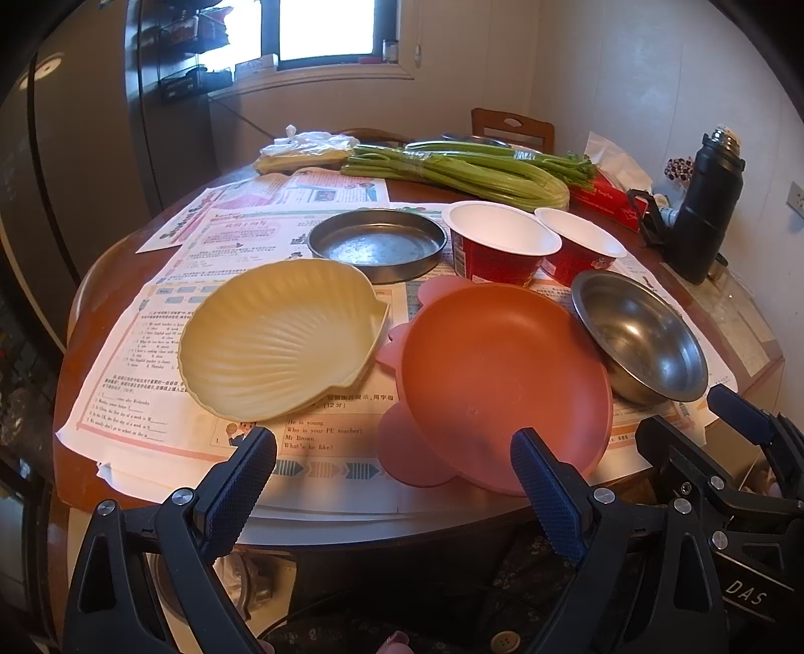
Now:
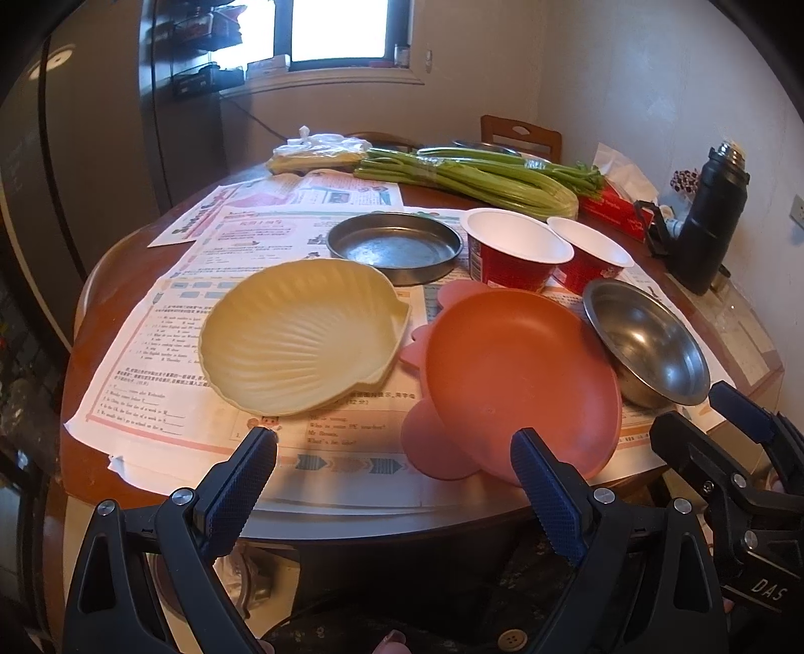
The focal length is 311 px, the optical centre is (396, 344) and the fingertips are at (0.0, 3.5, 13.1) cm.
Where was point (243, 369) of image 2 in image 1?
[223, 374]
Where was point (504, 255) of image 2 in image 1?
[488, 248]
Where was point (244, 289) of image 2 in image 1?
[224, 292]
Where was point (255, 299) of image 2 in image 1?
[234, 303]
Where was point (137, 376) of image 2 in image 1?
[124, 383]
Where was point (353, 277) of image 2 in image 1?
[333, 277]
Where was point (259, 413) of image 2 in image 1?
[236, 419]
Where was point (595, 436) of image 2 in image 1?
[585, 436]
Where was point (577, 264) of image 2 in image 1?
[566, 255]
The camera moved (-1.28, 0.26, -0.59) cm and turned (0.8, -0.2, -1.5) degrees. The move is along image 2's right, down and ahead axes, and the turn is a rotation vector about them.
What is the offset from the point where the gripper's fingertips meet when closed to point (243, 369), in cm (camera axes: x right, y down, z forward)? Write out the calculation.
Match in image 1: (223, 374)
Lens distortion: too large to triangulate
Depth by eye ≈ 19.7 cm
Right of the camera ≈ -10.6 cm
Down from the camera ≈ 1.8 cm
Offset = (right, down, depth) - fingertips = (-10.6, 1.8, 19.7) - (0.0, 3.5, 13.1) = (-10.6, -1.7, 6.6) cm
Between the fingers? no
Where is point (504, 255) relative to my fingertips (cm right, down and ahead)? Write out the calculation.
Match in image 1: (488, 248)
Lens distortion: too large to triangulate
Depth by eye ≈ 23.6 cm
Right of the camera ≈ 8.9 cm
Down from the camera ≈ -7.3 cm
Offset = (right, down, depth) - fingertips = (8.9, -7.3, 23.6) - (0.0, 3.5, 13.1) = (8.9, -10.8, 10.5) cm
Between the fingers? no
